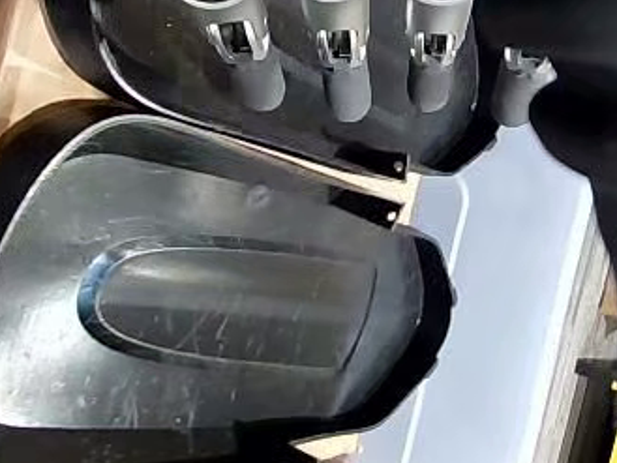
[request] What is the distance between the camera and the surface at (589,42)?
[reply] approximately 5.2 centimeters
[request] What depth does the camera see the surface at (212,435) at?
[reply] approximately 30.9 centimeters
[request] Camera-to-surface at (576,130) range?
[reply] approximately 6.0 centimeters
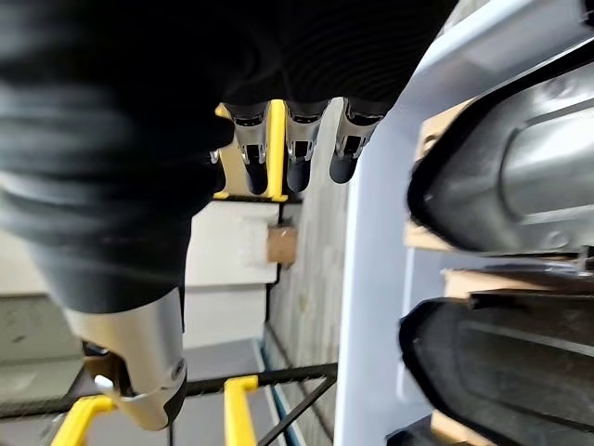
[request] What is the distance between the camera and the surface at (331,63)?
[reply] approximately 7.0 centimeters
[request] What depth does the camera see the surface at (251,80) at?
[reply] approximately 6.5 centimeters
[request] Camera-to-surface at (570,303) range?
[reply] approximately 21.4 centimeters
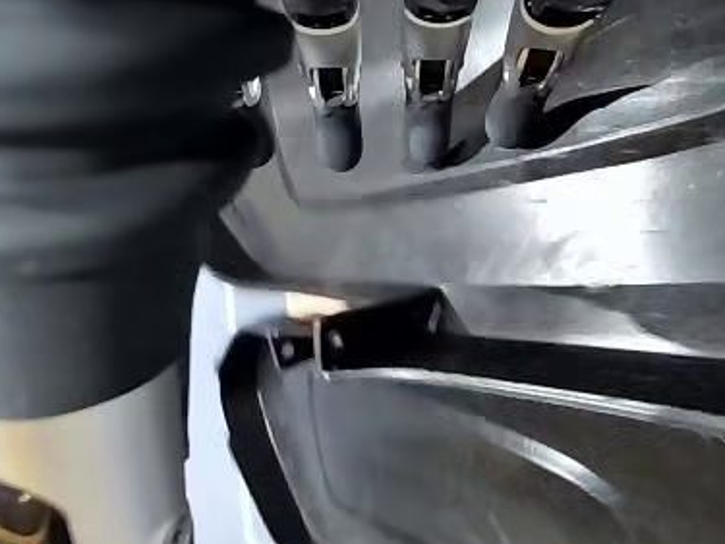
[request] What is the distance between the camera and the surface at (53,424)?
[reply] approximately 7.4 centimeters
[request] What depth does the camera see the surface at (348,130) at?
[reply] approximately 16.9 centimeters
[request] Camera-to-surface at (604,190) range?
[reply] approximately 16.2 centimeters
